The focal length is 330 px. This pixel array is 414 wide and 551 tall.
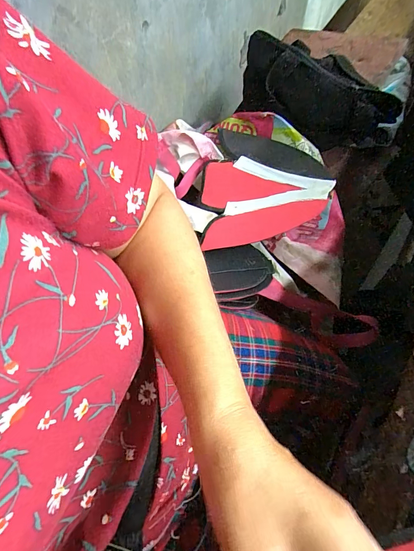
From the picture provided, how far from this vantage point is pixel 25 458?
175 millimetres

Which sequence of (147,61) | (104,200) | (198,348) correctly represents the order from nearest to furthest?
1. (104,200)
2. (198,348)
3. (147,61)

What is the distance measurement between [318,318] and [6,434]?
46.6cm

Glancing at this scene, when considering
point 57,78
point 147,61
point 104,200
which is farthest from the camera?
point 147,61

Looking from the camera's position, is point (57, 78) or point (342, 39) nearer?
point (57, 78)

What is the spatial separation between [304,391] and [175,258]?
12.03 inches

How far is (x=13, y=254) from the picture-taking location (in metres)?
0.157

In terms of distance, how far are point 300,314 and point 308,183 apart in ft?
0.697

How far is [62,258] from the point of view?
18.6 centimetres

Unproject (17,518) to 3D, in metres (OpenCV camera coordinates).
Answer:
(-0.099, 0.127, 0.180)

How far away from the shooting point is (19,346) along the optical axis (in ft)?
0.528

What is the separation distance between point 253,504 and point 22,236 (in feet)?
0.565

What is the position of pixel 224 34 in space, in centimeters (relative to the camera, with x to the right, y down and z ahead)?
(3.1, -43.1, 58.3)

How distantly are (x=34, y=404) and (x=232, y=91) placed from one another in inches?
29.02

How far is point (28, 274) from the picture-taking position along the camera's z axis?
163 millimetres

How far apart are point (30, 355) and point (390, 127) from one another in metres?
0.702

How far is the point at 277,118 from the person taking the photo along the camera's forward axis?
0.544 m

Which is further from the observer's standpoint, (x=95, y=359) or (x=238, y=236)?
(x=238, y=236)

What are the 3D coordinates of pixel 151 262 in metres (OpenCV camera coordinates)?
(-0.042, -0.010, 0.257)

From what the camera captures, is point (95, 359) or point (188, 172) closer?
point (95, 359)

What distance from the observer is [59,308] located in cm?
17.7

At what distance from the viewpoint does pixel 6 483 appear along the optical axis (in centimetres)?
17.1

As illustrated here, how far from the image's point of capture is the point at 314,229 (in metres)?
0.544
